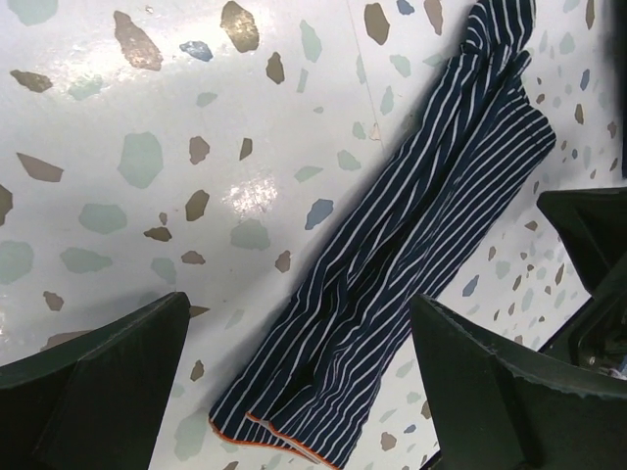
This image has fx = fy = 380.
Compute the depth of the spot at pixel (277, 104) in camera coordinates. Answer: 16.9 centimetres
Check if the spot at pixel (234, 426) is closer to camera than the spot at pixel (269, 454). (Y/N) Answer: Y
Distance of the spot at pixel (106, 181) from the lens? Answer: 14.1 centimetres
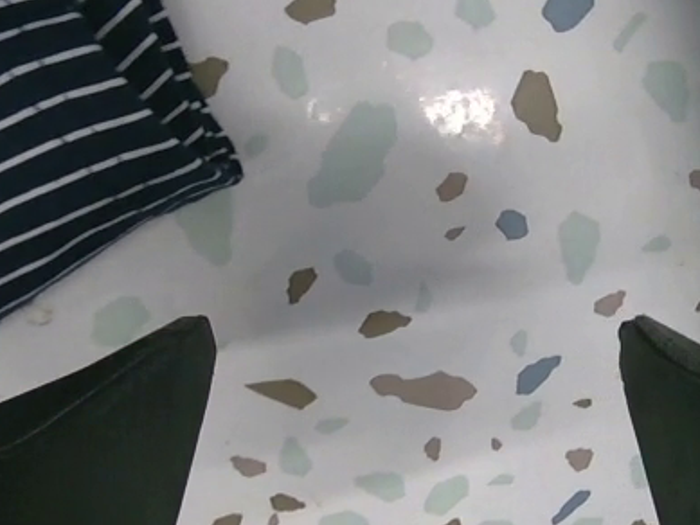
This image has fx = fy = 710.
Compute the depth of the spot at pixel (258, 17) in camera coordinates. Answer: 14.9 centimetres
Check if the spot at pixel (81, 520) is closer to camera than the spot at pixel (171, 317). (Y/N) Answer: Y
Distance of the spot at pixel (373, 240) from the lens? Answer: 17.5 centimetres
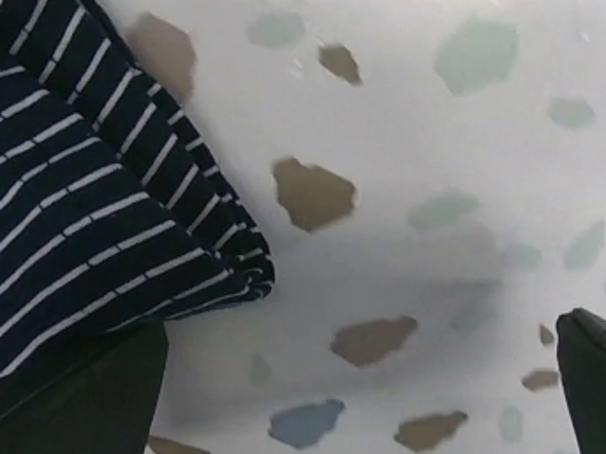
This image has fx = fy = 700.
Compute the depth of the spot at pixel (254, 2) in camera coordinates. Answer: 14.0 centimetres
Check if the spot at pixel (36, 175) is closer to camera than the spot at pixel (275, 430). (Y/N) Answer: Y
Distance of the spot at pixel (194, 259) from the lens? Answer: 13.3 centimetres
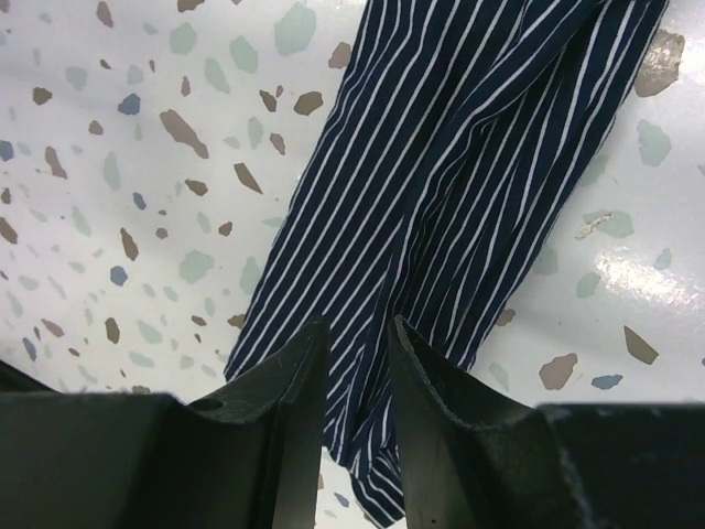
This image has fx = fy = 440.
Compute the depth of the spot at pixel (155, 321) in camera coordinates. Answer: 26.5 centimetres
Check if the spot at pixel (567, 298) is closer to camera than the spot at pixel (549, 204). (Y/N) Answer: N
Distance of the spot at pixel (65, 297) from the lens? Answer: 28.9 centimetres
